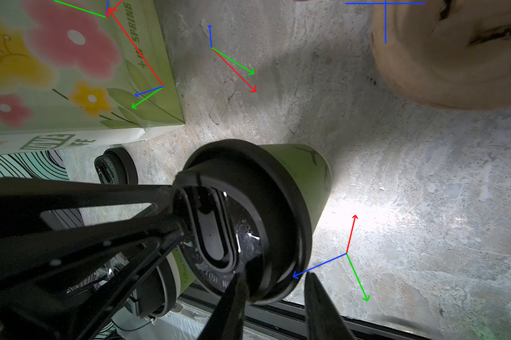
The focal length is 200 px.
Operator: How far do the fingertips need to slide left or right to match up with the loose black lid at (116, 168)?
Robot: 27.8 centimetres left to line up with the loose black lid at (116, 168).
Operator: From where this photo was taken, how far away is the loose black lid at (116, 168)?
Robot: It's about 35.0 centimetres away.
